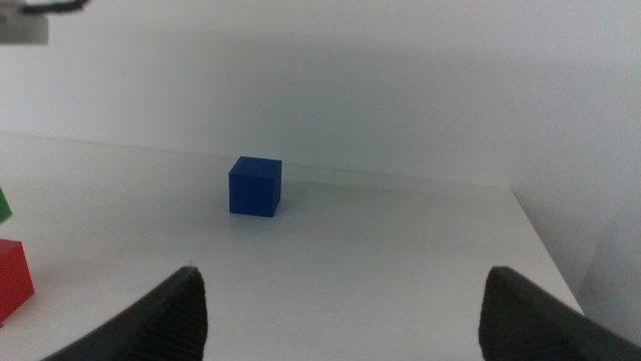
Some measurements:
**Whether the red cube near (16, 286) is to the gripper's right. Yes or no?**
no

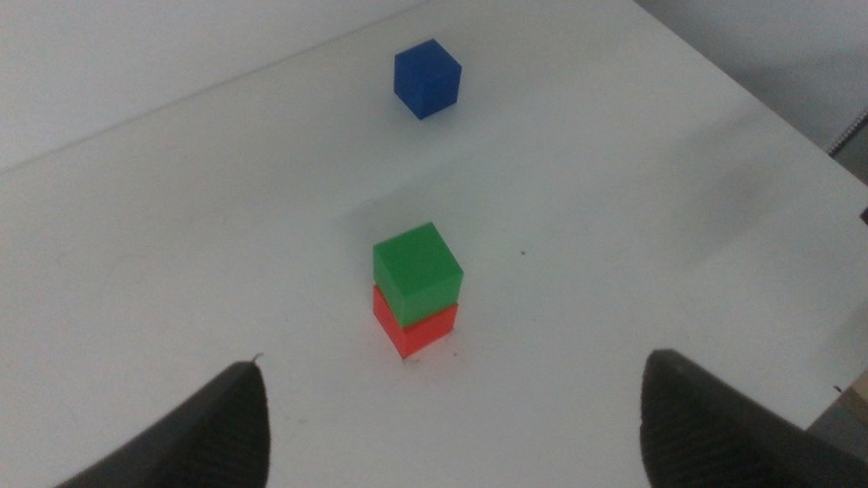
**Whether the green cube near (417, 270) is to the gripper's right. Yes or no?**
no

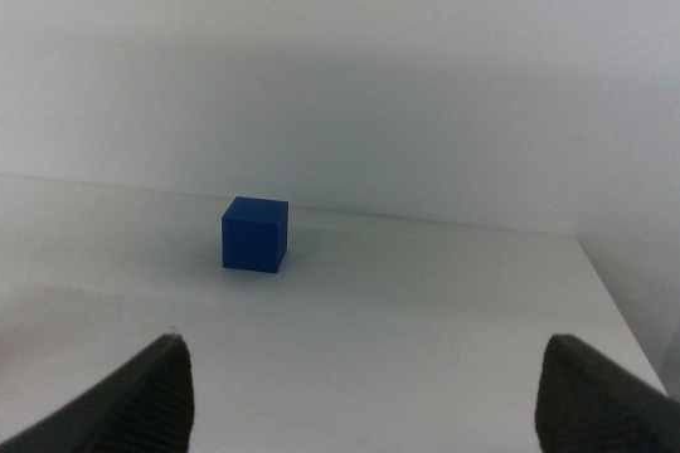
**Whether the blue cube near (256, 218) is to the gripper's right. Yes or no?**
no

